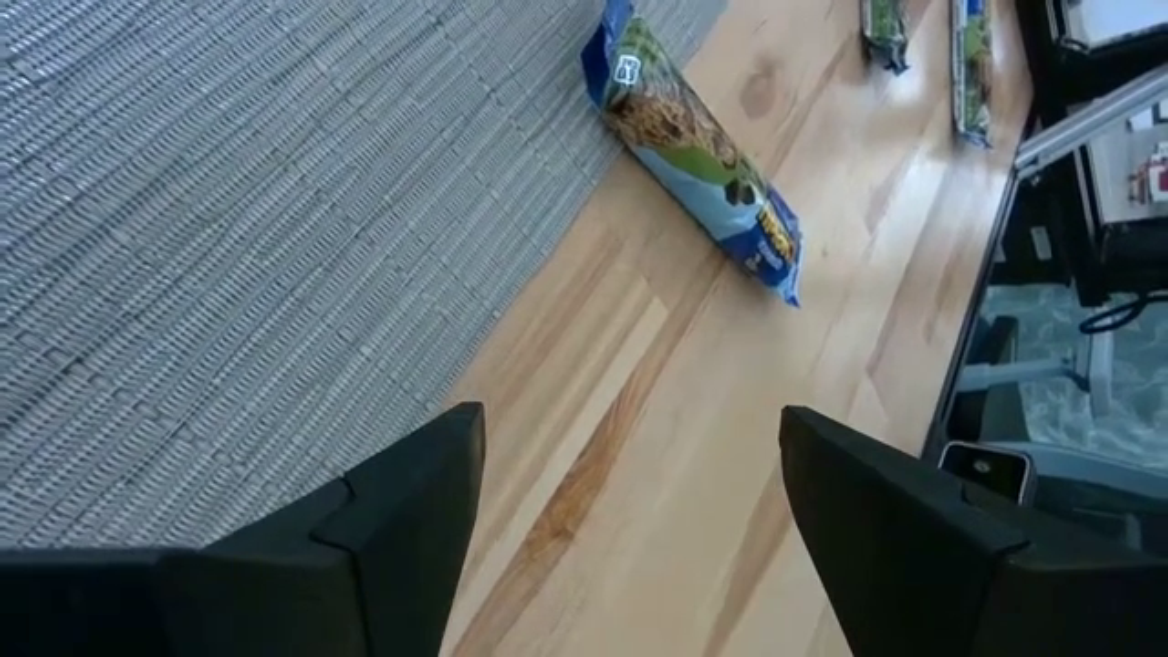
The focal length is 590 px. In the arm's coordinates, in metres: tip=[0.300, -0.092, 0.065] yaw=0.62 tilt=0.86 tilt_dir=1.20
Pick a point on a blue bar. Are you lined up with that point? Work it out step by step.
Blue bar: pixel (699, 156)
Spot straight below the gripper: (459, 419)
Error right in the picture ≈ 0.071 m
Error up in the picture ≈ 0.082 m
Picture right, in the arm's axes = (cos(yaw), sin(yaw)) = (cos(0.62), sin(0.62)) = (0.814, 0.581)
Picture up, in the arm's axes = (-sin(yaw), cos(yaw)) = (-0.581, 0.814)
Move = error right * picture right + error up * picture up = 0.071 * (0.814, 0.581) + 0.082 * (-0.581, 0.814) = (0.010, 0.108) m
Goal = tip + move = (0.300, -0.092) + (0.010, 0.108) = (0.310, 0.016) m
Length of the move = sqrt(0.010^2 + 0.108^2) = 0.108 m
Lined up (within 0.02 m)? 0.108 >= 0.02, so no
